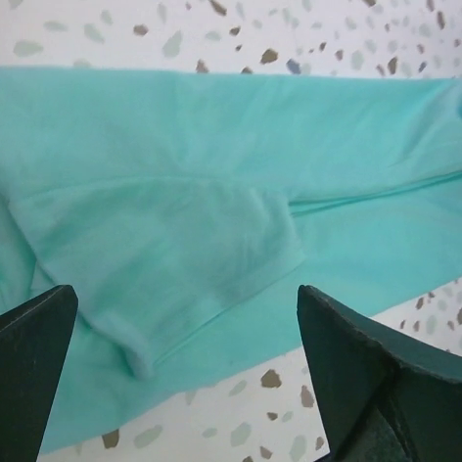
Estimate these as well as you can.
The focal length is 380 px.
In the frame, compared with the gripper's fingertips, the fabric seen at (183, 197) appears higher.
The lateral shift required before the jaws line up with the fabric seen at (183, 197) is 7 millimeters to the left.
